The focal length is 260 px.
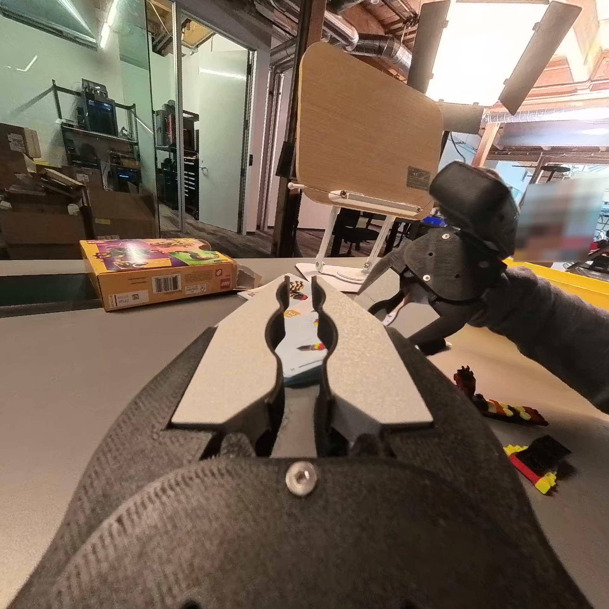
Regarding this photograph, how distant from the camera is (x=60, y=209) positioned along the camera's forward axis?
200.6 centimetres

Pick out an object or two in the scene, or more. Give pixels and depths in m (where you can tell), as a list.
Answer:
- yellow bin (566, 283)
- yellow set box (158, 273): 0.304 m
- wooden book stand (365, 132): 0.458 m
- grey table (99, 362): 0.216 m

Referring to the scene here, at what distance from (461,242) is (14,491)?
32.9 cm

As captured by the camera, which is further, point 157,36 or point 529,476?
point 157,36

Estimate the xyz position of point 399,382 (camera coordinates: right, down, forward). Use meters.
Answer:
(0.028, 0.023, 0.075)

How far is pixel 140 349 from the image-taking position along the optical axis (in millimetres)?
242

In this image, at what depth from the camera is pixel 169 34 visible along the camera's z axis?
3756 mm

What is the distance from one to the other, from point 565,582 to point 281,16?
15.785 feet

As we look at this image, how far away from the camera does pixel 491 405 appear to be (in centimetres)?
24.2

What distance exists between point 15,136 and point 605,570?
4.22 m

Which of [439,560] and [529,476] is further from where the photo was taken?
[529,476]

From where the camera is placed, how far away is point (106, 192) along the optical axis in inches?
83.74

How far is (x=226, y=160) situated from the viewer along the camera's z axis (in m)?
3.97

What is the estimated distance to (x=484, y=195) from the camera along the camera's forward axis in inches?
5.56

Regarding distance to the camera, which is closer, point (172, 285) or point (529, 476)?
point (529, 476)

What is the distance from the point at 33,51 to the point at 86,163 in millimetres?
1437

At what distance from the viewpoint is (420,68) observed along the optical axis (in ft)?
2.43

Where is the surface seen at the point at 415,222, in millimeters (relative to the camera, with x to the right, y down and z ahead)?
(1231, -914, 2838)
